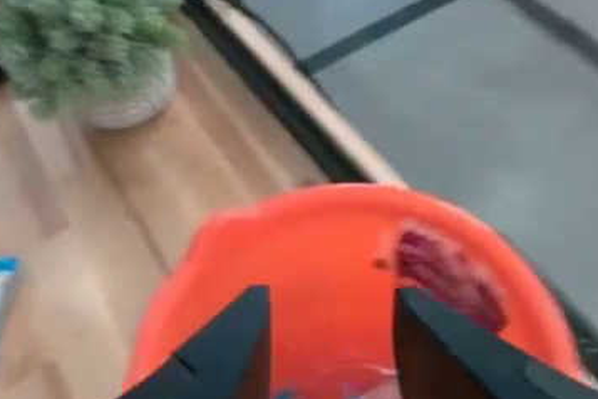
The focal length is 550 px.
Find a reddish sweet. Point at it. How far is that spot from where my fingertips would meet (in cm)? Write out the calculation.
Where the fingertips would meet: at (347, 317), depth ≈ 10.9 cm
Reddish sweet: at (441, 272), depth ≈ 25.5 cm
Forward = object depth - fingertip depth = 25.5 - 10.9 = 14.6 cm
Right of the fingertips ≈ 5.8 cm
Down from the fingertips ≈ 0.4 cm
Straight-line distance = √(forward² + right² + down²) = √(14.6² + 5.8² + 0.4²) = 15.7 cm
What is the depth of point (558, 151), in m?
1.385
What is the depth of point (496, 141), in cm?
142.5
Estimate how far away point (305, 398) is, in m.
0.316
